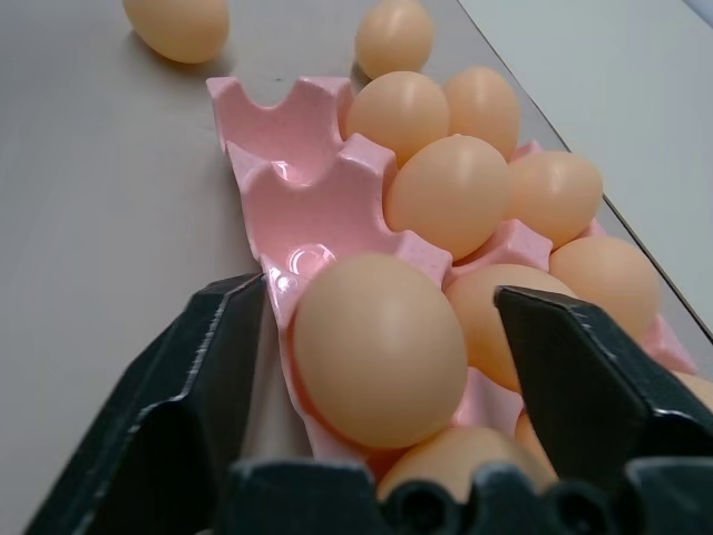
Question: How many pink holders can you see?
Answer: Just one

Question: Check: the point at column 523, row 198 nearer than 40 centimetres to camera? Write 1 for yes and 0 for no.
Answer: 1

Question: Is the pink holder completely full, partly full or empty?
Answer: Partly full

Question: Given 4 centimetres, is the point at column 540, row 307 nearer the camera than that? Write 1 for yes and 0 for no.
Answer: 0

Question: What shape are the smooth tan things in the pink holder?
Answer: Oval, like an egg

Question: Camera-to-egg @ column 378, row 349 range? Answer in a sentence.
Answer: It's about 9.6 centimetres away.

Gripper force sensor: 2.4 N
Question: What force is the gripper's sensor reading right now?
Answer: The gripper's force sensor is reading 2.4 N.

